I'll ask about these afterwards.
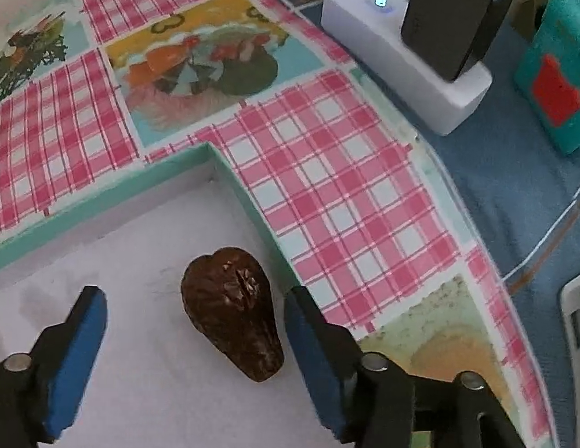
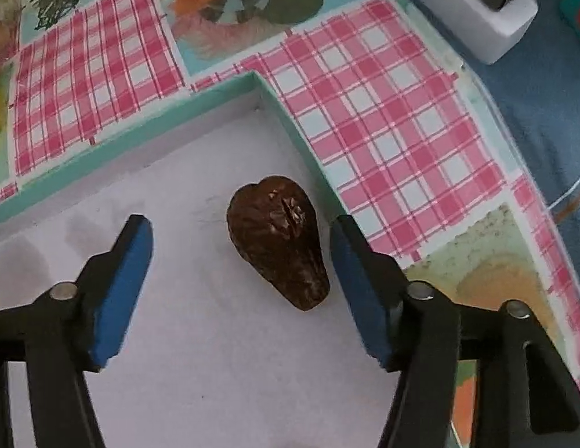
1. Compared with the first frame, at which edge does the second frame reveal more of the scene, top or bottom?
bottom
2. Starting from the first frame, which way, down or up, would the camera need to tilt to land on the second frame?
down
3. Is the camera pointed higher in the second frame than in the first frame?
no
